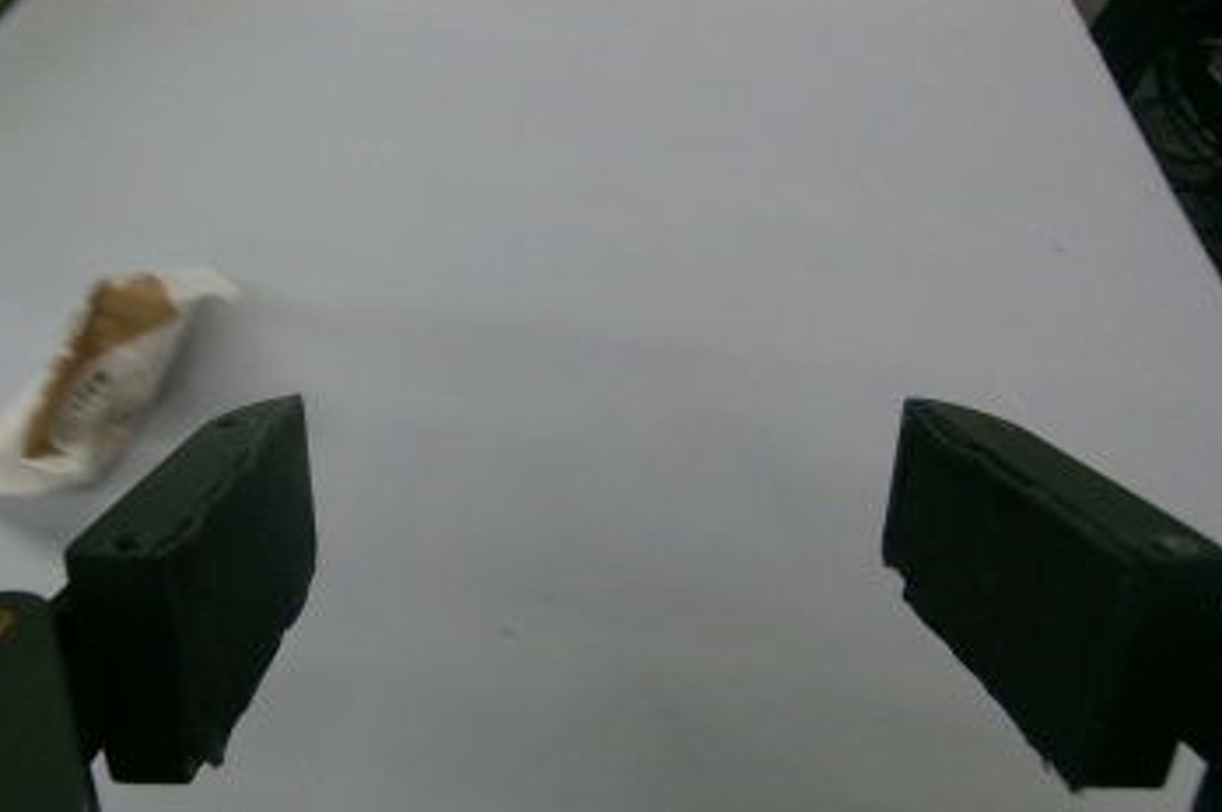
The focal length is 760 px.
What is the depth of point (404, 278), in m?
0.18
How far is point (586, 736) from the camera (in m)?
0.13
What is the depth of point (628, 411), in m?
0.16
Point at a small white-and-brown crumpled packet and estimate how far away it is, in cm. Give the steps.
Location: (85, 383)
Edges: (57, 359), (136, 429)
Span in the image = √((136 − 57)² + (429 − 359)²) = 106 px
Real span ≈ 2.0 cm
Distance = focal length × real span ÷ span in the image = 760 × 2.0 ÷ 106 = 14.3 cm
